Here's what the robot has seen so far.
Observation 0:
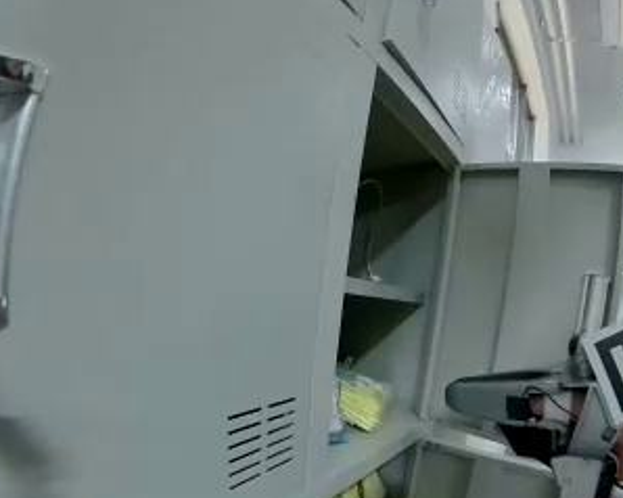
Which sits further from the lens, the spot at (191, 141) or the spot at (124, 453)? The spot at (191, 141)
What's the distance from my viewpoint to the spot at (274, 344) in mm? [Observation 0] 227 mm
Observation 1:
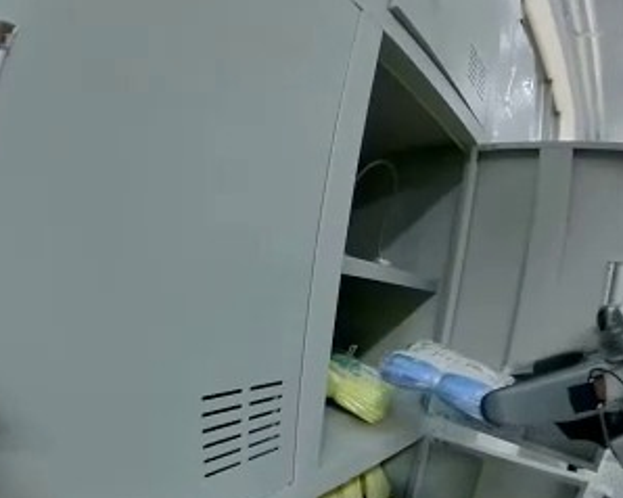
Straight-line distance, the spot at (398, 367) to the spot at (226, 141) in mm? 205 mm
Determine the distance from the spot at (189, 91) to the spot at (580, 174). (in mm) 434 mm
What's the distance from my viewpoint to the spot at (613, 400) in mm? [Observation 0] 125 mm
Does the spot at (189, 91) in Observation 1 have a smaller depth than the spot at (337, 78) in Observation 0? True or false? True
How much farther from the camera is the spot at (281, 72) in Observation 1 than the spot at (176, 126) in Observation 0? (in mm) 44 mm
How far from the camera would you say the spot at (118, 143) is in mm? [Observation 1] 152 mm
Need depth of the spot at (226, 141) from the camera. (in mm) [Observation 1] 194 mm
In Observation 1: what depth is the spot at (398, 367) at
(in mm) 241 mm
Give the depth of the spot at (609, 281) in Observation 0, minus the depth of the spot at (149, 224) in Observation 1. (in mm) 139 mm
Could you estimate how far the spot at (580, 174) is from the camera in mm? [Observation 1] 335 mm
